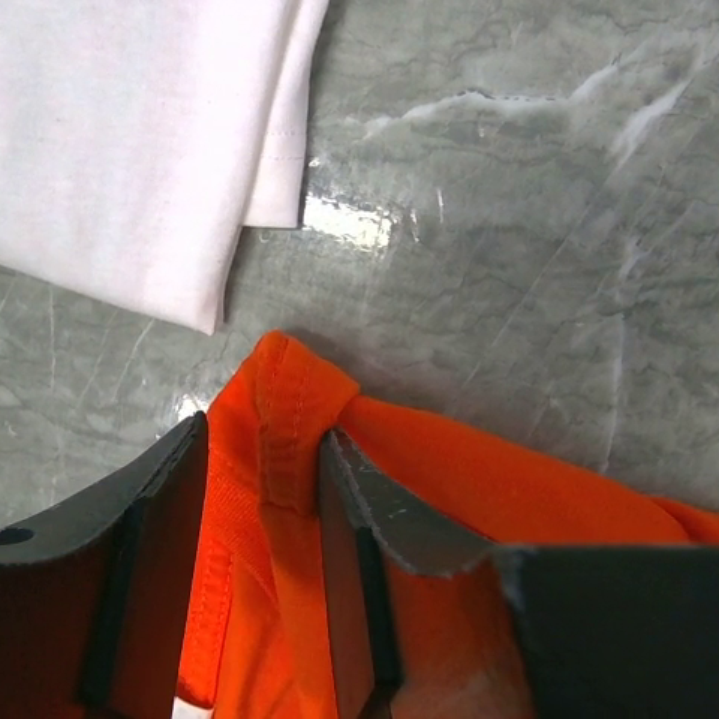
With the gripper as reference, the white t-shirt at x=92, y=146 sits to the left.
The white t-shirt has a depth from the camera of sixteen centimetres.
Distance from the claw tips to the orange cloth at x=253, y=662 is estimated at nine centimetres.
